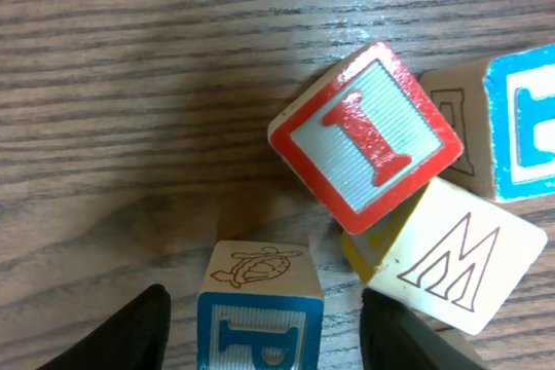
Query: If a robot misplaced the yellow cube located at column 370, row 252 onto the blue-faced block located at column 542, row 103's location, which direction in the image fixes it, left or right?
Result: Left
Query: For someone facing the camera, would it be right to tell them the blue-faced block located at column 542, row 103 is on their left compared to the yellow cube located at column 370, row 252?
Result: Yes
